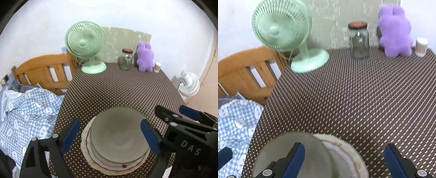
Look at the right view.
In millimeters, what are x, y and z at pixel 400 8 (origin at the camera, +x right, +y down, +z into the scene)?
(286, -347, 441)

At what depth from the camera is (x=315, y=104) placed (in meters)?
0.402

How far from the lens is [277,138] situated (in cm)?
19.4

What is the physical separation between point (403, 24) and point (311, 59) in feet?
1.315

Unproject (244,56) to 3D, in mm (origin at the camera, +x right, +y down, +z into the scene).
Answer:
(-479, -201, 683)

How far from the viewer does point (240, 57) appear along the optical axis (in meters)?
0.688

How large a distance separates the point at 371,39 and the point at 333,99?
373 millimetres

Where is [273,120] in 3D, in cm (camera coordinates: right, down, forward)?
(-16.6, 9.0, 39.5)

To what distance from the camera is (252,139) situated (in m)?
0.359

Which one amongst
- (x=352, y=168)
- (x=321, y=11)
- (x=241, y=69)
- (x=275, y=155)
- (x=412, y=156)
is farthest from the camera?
(x=241, y=69)

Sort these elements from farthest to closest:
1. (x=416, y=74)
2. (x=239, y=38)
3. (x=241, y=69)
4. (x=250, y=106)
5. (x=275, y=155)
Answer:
(x=250, y=106)
(x=241, y=69)
(x=239, y=38)
(x=416, y=74)
(x=275, y=155)

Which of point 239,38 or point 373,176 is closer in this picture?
point 373,176

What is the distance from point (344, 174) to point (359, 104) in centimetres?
20.4

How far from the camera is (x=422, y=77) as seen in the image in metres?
0.392

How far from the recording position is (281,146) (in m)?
0.183

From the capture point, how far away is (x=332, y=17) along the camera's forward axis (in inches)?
21.55

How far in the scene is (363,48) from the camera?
48.9 cm

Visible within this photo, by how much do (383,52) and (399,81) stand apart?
0.664ft

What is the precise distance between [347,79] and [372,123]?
0.189 metres

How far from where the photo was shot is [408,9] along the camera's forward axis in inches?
17.71

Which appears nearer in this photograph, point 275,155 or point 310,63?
point 275,155

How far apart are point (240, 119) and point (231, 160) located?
303mm

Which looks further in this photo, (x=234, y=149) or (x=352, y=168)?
(x=234, y=149)
